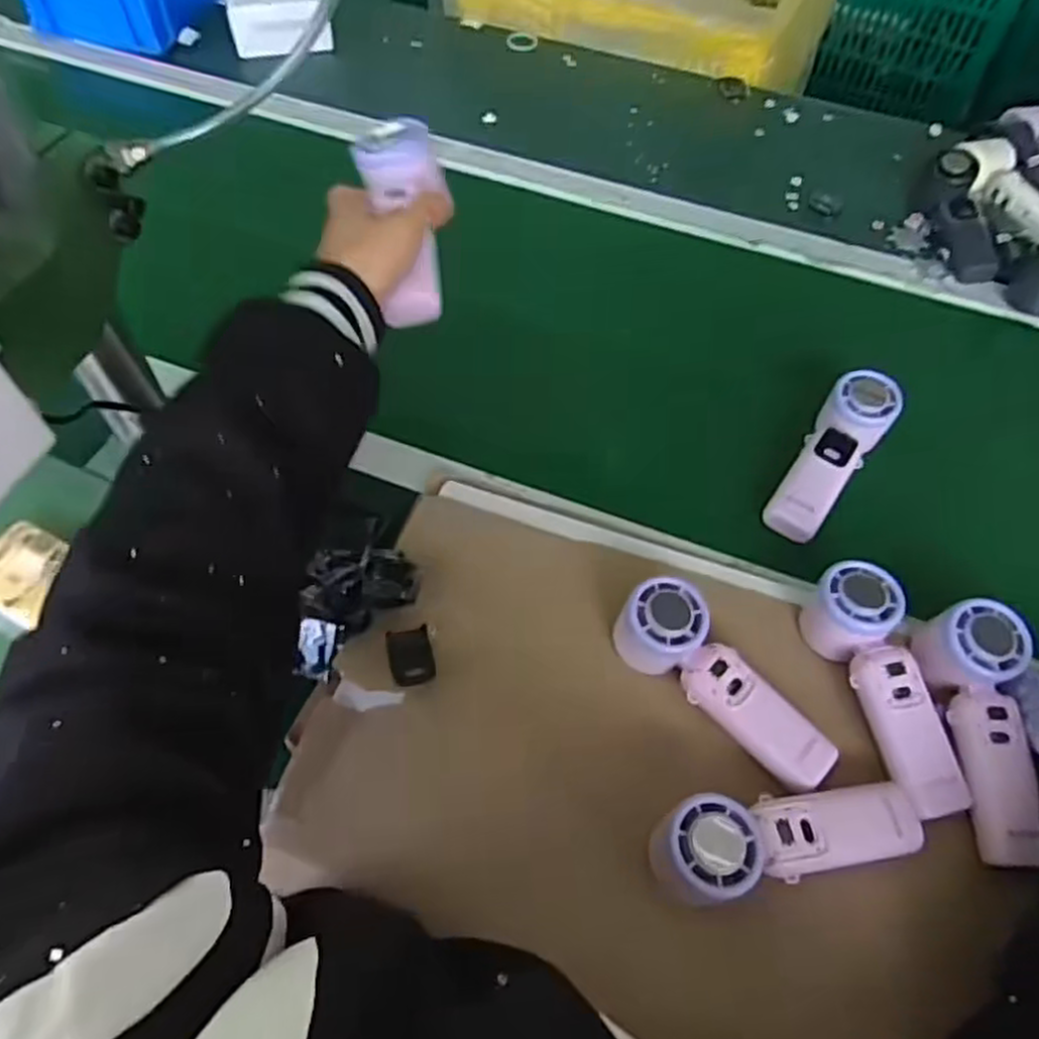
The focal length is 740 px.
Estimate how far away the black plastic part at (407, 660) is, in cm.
53.0
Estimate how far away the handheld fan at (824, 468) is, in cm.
61.6
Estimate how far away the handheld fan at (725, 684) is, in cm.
50.1
